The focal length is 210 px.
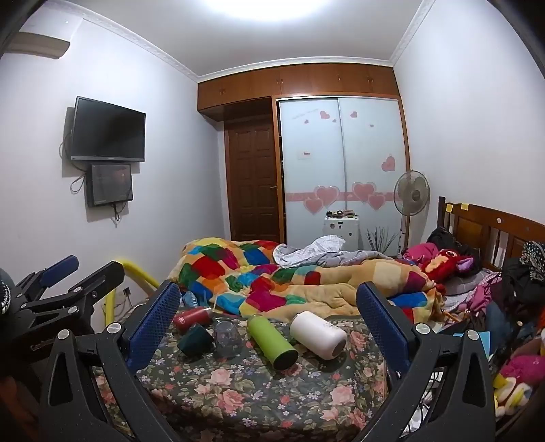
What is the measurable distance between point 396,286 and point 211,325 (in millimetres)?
707

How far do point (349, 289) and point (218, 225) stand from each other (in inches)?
97.13

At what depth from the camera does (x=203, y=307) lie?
0.58 m

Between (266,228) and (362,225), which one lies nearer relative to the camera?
(362,225)

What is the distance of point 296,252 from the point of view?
1.29 meters

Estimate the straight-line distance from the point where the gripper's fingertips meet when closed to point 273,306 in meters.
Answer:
0.73

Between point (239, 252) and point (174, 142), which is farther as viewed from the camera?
point (174, 142)

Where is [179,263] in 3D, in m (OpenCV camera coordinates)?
(-0.483, 0.216, 1.104)

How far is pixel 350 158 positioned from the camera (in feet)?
6.78

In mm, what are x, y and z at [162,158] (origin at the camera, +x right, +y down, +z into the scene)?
(-986, -641, 1785)

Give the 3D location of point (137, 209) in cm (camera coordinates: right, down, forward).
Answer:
(-103.8, -12.8, 148.6)

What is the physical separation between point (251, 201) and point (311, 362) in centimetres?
270.7

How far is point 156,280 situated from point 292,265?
4.205 ft

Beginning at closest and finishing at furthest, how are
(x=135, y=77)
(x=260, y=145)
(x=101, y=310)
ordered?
(x=101, y=310)
(x=135, y=77)
(x=260, y=145)

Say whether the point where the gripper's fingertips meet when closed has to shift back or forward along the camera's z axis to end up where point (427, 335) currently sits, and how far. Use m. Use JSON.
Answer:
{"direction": "back", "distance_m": 0.068}

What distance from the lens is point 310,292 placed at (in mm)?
854

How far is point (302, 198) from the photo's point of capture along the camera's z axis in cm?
229.1

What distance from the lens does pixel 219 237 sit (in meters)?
3.01

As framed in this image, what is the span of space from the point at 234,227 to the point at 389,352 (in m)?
3.13

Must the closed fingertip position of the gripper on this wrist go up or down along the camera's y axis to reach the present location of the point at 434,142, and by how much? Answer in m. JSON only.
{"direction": "up", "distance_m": 0.749}

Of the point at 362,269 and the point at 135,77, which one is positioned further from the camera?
the point at 135,77

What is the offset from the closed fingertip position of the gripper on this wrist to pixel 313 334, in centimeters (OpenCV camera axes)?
(10.7, 21.0, 29.0)

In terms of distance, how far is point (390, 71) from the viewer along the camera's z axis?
1.68 m

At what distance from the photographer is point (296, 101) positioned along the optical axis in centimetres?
209.3

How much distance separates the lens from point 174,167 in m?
1.98

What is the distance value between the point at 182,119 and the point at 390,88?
2434mm

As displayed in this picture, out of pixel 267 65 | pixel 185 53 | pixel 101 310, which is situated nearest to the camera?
pixel 101 310
